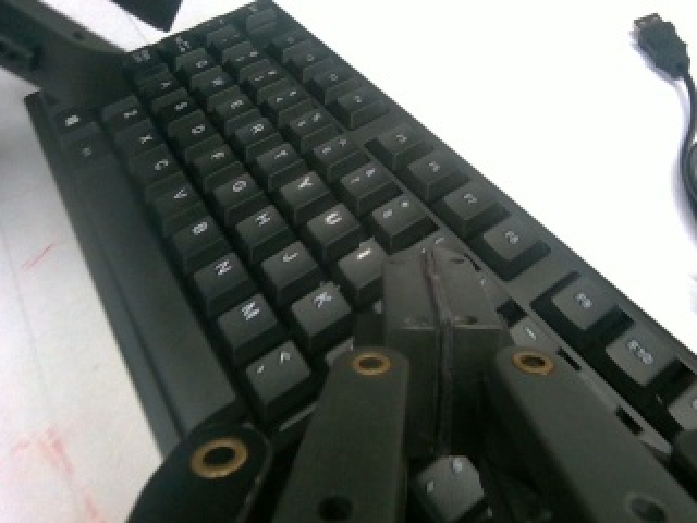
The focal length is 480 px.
[request] How far away does the surface at (x=86, y=49) sit from the point where this was shot? Roughly is fine.
[reply] I'd say 143 mm.
[request] What's the depth to the keyboard seen at (x=247, y=205)? Roughly is fine.
[reply] Close to 163 mm.
[request] At what distance from the camera does the surface at (x=423, y=59) appear? Roughly is fine.
[reply] Around 233 mm.
[request] Let me know the depth of the surface at (x=478, y=369). Roughly is fine.
[reply] 75 mm, roughly.
[request] From where this photo was taken, how far away is the surface at (x=495, y=203)? Roughly is fine.
[reply] Its depth is about 149 mm.
[request] Say how far the keyboard seen at (x=247, y=205) is from the surface at (x=685, y=234). Roughly is fine.
[reply] My estimate is 157 mm.
[request] So which is further, the surface at (x=685, y=234) or the surface at (x=33, y=467)?
[reply] Looks like the surface at (x=685, y=234).
[request] Could you work out the distance between the surface at (x=495, y=203) and the surface at (x=136, y=249)? Roughly is fine.
[reply] It's about 118 mm.
